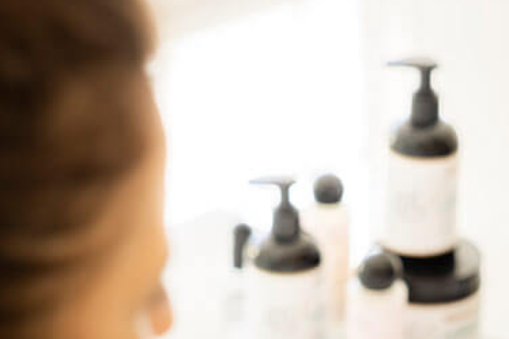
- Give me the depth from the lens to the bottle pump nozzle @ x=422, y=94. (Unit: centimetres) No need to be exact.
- approx. 147 cm
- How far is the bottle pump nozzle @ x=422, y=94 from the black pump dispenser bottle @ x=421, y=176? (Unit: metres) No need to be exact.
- approx. 0.07 m
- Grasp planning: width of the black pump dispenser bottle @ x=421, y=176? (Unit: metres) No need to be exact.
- approx. 0.06 m
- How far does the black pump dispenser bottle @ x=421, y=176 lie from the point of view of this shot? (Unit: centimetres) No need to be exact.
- approx. 148 cm
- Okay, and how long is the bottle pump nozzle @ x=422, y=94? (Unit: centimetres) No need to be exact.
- approx. 6 cm
